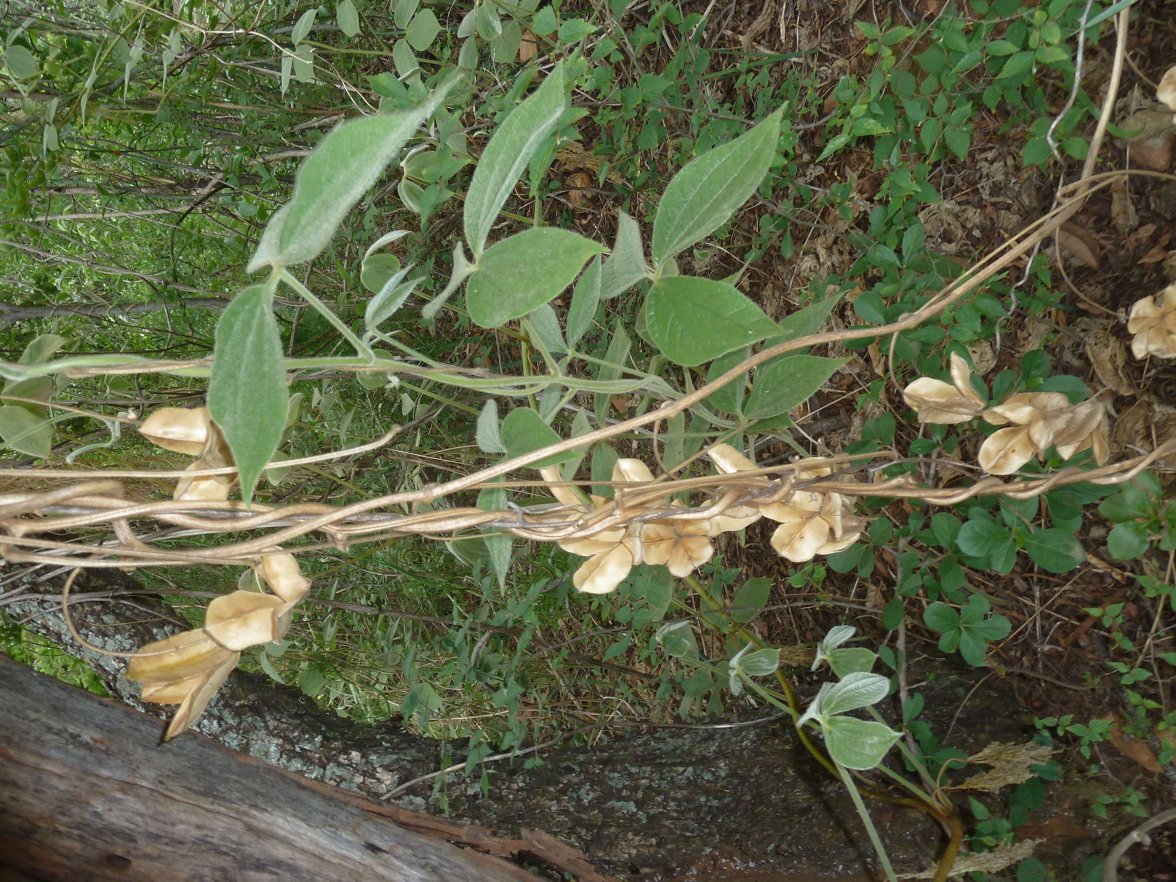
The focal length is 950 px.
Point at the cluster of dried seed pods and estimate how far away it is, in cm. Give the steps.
Pixel: (1015, 414)
Opposite edges: (902, 393), (1107, 445)
Size in the image = sqrt((1107 - 902)^2 + (445 - 393)^2) = 211 px
Physical size: about 8.7 cm
Depth = focal length * physical size / size in the image = 950 * 8.7 / 211 = 39.2 cm
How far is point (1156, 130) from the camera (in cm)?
56.1
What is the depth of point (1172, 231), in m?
0.567
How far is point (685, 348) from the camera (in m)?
0.316
